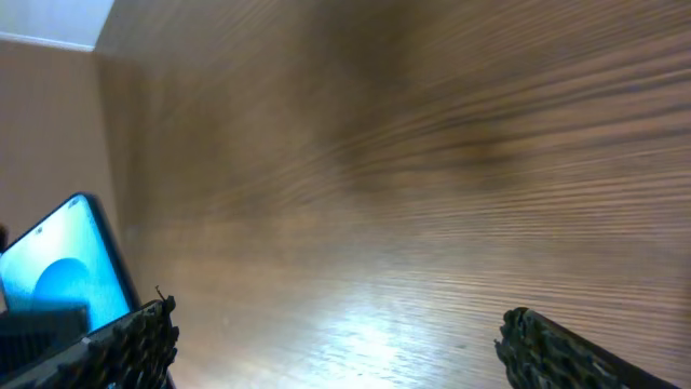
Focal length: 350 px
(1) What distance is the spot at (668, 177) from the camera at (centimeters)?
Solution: 13.4 centimeters
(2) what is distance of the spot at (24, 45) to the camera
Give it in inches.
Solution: 28.0 inches
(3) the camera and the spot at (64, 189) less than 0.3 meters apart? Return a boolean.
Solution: false
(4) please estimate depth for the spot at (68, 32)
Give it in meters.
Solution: 0.712 meters
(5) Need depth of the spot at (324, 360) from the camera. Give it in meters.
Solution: 0.294 meters
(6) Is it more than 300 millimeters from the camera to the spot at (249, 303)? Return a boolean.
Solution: true
